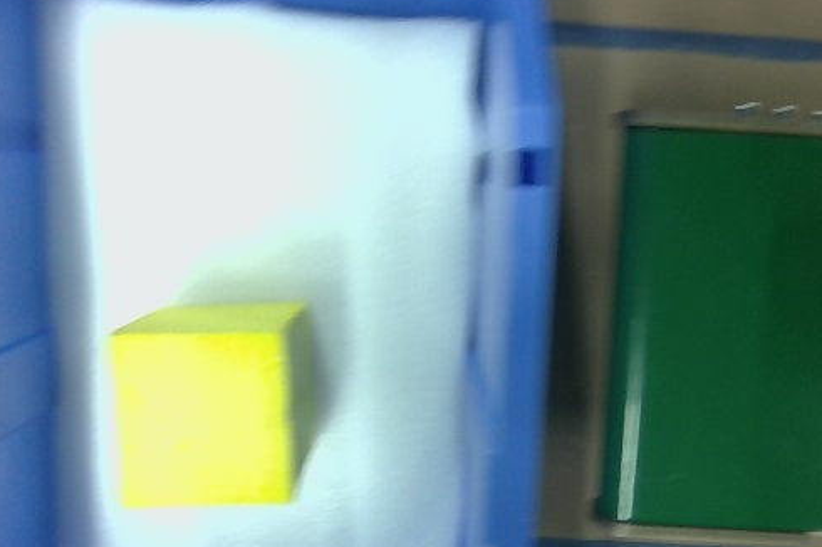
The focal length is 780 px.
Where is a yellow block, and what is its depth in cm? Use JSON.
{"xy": [213, 380], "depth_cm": 26.0}
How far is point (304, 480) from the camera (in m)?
0.332
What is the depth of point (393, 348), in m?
0.323
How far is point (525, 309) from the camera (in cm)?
21.4
